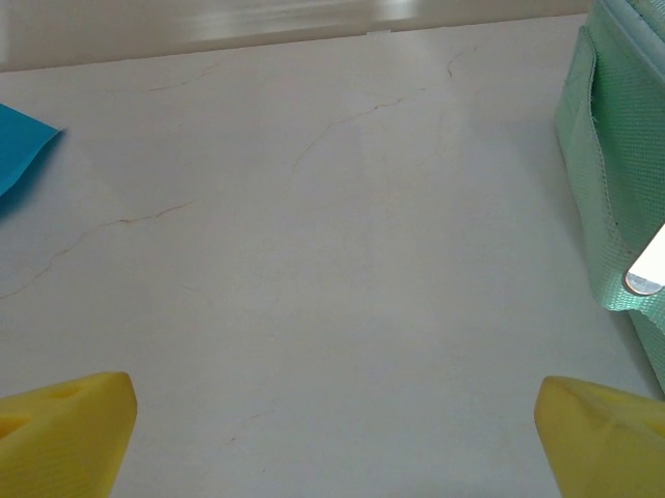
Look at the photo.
the blue paper near (24, 135) forward offset from the fingertips along the gripper's pointing direction: 259 mm
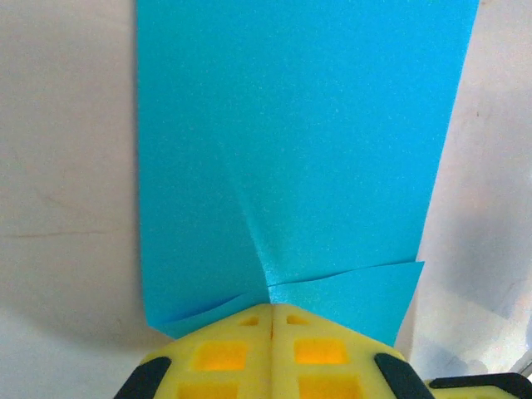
the blue paper near (294, 116) forward offset from the fingertips along the gripper's pointing direction: 11 mm
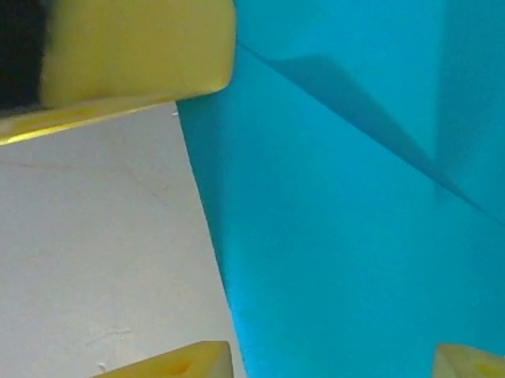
the blue paper near (492, 21) forward offset from the fingertips along the gripper's pointing direction: 53 mm
